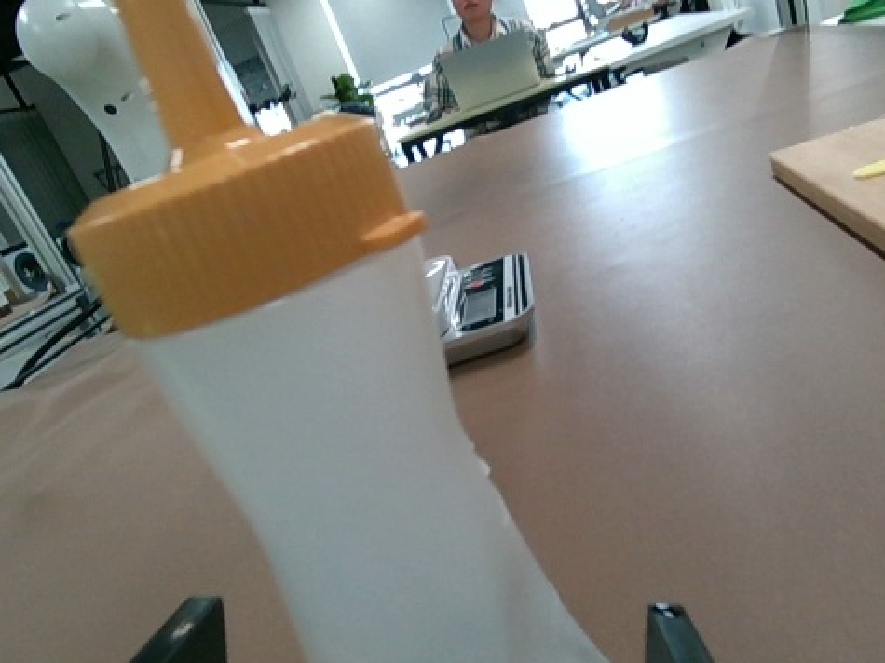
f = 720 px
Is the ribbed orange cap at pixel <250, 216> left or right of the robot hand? Left
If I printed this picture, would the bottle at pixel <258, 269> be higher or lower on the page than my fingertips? Higher
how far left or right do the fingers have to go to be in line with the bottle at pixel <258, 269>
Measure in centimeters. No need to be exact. Left: 2 cm
